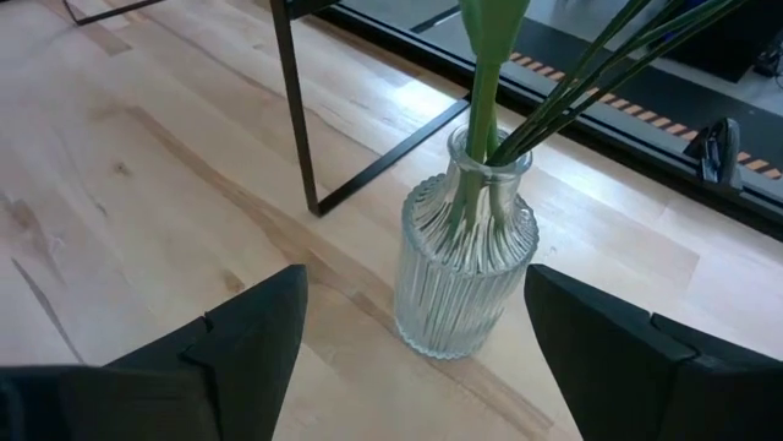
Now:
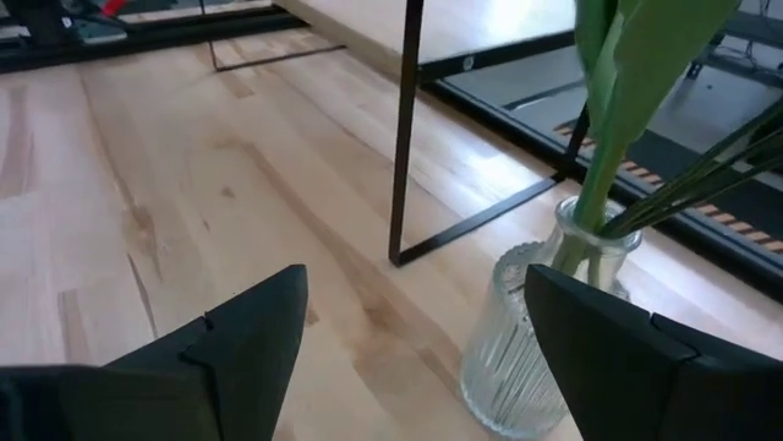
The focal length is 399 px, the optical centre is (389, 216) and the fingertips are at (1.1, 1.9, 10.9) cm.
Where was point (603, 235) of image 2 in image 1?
[494, 163]
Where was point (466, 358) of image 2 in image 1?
[396, 295]
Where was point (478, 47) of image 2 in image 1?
out of view
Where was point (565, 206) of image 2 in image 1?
[457, 138]
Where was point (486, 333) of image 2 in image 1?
[405, 270]
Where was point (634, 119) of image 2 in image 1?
[504, 39]
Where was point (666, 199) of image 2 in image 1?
[549, 113]
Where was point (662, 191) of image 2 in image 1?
[544, 106]
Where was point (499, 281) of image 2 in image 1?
[408, 219]
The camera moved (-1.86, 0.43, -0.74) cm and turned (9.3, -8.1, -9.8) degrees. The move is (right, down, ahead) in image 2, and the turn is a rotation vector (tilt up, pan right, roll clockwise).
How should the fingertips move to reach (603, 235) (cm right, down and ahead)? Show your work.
In image 1: (494, 163)
Lens distortion: small
With the camera's turn undone = (494, 163) rotated by (-9.3, 8.1, 9.8) degrees = (559, 251)
Disparity in x = 559 − 603 = -44 px
Pixels from centre = 559 − 389 = 170 px
Depth = (focal length × move right − pixels from centre × move ahead) ÷ disparity = (399 × (-1.86) − 170 × (-0.74)) ÷ (-44) = (-742.14 − (-125.8)) ÷ (-44) = -616.34 ÷ (-44) = 14.0 cm
Right of the camera = (x − centre x) × depth ÷ focal length = (603 − 389) × 14.0 ÷ 399 = 7.5 cm
Down from the camera = (y − centre y) × depth ÷ focal length = (235 − 216) × 14.0 ÷ 399 = 0.7 cm
Offset = (right, down, depth) − fingertips = (7.5, 0.7, 14.0) − (1.1, 1.9, 10.9) = (6.4, -1.2, 3.1) cm
Would closing now pinch that exact spot? no
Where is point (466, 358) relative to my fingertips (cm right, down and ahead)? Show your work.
In image 1: (396, 295)
Lens distortion: small
With the camera's turn undone = (396, 295) rotated by (-9.3, 8.1, 9.8) degrees = (434, 371)
Disparity in x = 434 − 466 = -32 px
Pixels from centre = 434 − 389 = 45 px
Depth = (focal length × move right − pixels from centre × move ahead) ÷ disparity = (399 × (-1.86) − 45 × (-0.74)) ÷ (-32) = (-742.14 − (-33.3)) ÷ (-32) = -708.84 ÷ (-32) = 22.2 cm
Right of the camera = (x − centre x) × depth ÷ focal length = (466 − 389) × 22.2 ÷ 399 = 4.3 cm
Down from the camera = (y − centre y) × depth ÷ focal length = (358 − 216) × 22.2 ÷ 399 = 7.9 cm
Offset = (right, down, depth) − fingertips = (4.3, 7.9, 22.2) − (1.1, 1.9, 10.9) = (3.2, 6.0, 11.3) cm
Would closing now pinch that exact spot? no
